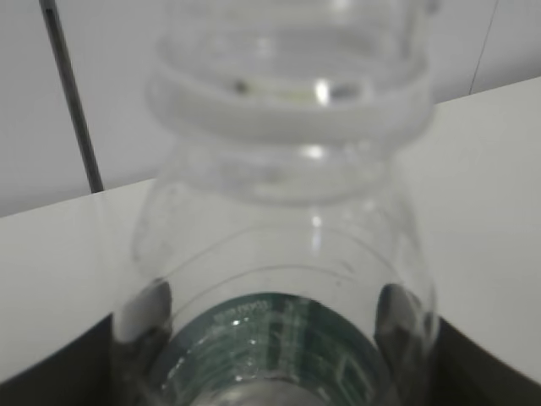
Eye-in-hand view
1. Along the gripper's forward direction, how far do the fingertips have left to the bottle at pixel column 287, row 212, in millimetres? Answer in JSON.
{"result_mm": 171}
